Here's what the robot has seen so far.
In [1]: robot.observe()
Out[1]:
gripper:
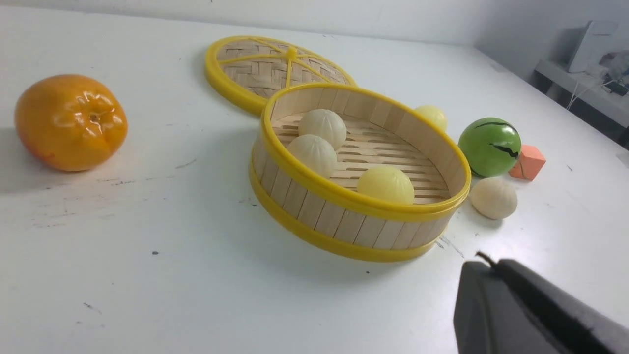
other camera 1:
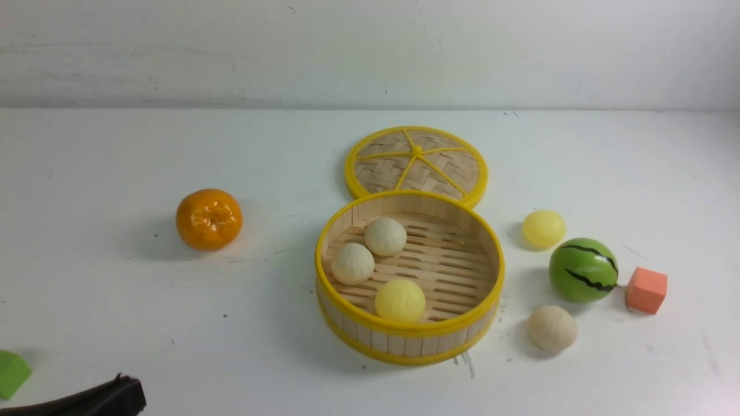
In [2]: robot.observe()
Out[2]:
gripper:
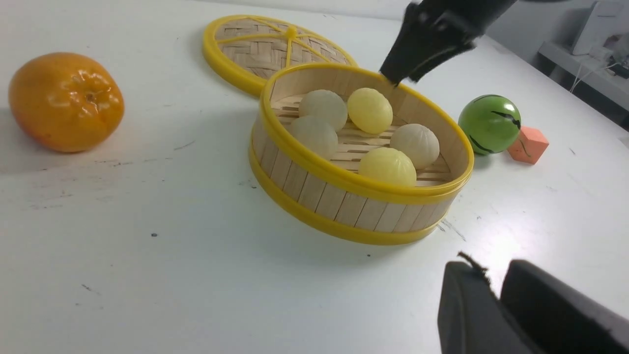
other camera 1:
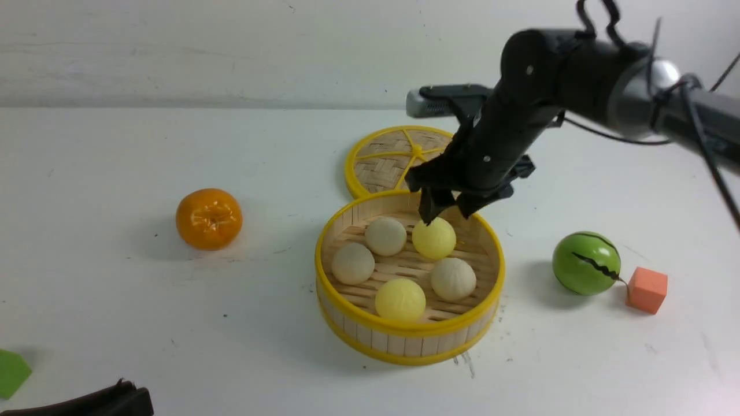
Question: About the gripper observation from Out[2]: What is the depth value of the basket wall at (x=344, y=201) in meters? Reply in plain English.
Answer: About 0.371 m from the camera.

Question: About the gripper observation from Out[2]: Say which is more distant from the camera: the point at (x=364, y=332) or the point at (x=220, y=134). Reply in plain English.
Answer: The point at (x=220, y=134), I'd say.

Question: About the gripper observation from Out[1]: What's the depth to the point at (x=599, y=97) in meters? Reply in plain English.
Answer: Its depth is about 1.188 m.

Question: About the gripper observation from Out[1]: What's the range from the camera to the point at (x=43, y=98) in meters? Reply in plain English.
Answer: I'd say 0.340 m.

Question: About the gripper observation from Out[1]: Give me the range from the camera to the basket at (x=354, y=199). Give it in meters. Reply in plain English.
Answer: The depth is 0.363 m.

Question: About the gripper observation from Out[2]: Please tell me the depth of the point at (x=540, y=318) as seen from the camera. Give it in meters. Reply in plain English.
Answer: The depth is 0.095 m.

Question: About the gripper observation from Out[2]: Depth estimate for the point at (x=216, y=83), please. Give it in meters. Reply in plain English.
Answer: It's 0.531 m away.

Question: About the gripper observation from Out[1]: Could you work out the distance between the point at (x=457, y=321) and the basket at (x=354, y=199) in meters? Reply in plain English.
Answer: About 0.248 m, straight-line.

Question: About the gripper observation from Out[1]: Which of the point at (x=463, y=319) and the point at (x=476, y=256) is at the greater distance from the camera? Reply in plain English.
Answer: Farther: the point at (x=476, y=256)

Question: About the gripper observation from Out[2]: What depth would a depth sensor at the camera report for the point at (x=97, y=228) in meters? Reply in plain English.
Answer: Estimated at 0.329 m.

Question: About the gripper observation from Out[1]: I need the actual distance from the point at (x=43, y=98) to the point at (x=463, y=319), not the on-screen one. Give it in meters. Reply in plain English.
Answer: About 0.350 m.

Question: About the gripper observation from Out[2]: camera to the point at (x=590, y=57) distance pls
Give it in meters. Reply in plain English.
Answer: 1.278 m from the camera.

